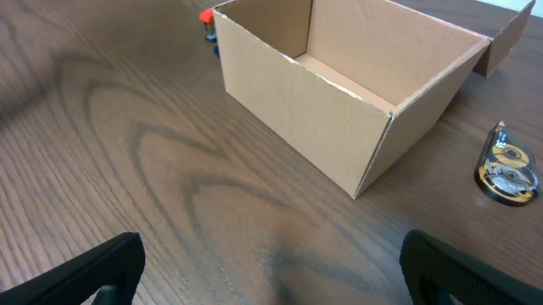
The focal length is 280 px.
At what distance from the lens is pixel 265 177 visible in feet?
0.825

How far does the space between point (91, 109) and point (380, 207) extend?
321mm

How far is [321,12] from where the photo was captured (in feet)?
1.013

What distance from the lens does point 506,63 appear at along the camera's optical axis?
0.359 m

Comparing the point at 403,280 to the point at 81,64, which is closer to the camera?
the point at 403,280

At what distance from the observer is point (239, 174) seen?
254 mm

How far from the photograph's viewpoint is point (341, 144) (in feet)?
0.688

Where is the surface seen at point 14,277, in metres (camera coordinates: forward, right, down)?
(0.200, -0.185, 0.092)

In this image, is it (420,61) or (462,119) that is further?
(462,119)

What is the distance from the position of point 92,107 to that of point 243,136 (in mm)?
183

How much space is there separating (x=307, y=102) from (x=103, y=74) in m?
0.287

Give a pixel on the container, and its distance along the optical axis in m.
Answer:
[288,93], 0.226 m

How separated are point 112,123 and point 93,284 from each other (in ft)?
0.868

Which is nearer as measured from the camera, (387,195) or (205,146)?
(387,195)

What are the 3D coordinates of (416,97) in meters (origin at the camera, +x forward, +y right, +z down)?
(0.175, 0.094, -0.034)

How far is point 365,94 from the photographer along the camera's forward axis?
0.310 m

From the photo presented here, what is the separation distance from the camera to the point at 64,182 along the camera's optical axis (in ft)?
0.820

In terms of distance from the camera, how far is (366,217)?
0.226 m
